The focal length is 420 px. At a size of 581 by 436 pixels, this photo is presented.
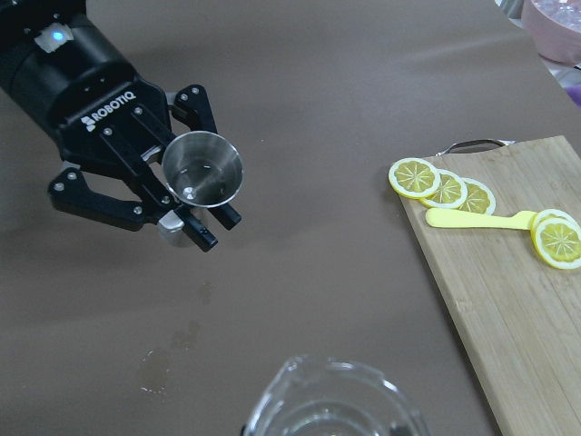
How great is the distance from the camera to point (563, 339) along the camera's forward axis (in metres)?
0.402

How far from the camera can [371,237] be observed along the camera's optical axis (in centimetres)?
47.0

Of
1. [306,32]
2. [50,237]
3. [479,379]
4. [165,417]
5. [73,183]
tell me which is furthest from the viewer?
[306,32]

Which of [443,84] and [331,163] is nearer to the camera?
[331,163]

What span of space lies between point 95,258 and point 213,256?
12.3 cm

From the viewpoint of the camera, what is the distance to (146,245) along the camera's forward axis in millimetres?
452

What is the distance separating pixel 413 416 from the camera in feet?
1.226

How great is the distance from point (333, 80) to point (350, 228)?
0.810ft

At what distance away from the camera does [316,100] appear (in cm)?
58.2

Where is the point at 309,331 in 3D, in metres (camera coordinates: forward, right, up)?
(0.411, 0.017, -0.112)

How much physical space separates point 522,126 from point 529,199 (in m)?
0.139

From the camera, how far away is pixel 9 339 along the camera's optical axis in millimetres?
393

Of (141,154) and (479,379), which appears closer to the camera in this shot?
(141,154)

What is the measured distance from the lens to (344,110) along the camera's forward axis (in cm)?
57.4

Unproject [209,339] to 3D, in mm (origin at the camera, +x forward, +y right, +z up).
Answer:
(402, -79, -118)

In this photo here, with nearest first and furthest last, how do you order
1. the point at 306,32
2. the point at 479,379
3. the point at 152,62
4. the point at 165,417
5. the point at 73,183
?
the point at 73,183 → the point at 165,417 → the point at 479,379 → the point at 152,62 → the point at 306,32

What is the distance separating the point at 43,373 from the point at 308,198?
1.037 feet

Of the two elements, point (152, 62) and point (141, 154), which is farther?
point (152, 62)

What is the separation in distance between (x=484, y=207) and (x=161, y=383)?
38.3 cm

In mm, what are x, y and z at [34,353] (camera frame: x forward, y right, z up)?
(388, -239, -127)

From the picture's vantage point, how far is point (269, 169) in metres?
0.515

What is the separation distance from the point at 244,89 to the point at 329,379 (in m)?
0.396

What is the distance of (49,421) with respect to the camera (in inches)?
14.14
